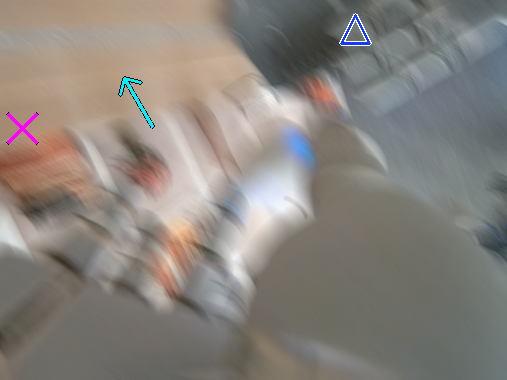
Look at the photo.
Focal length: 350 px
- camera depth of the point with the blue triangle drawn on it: 28 centimeters
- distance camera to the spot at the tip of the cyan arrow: 45 centimeters
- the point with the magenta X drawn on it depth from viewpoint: 44 centimeters
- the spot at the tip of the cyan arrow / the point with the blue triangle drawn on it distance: 29 centimeters
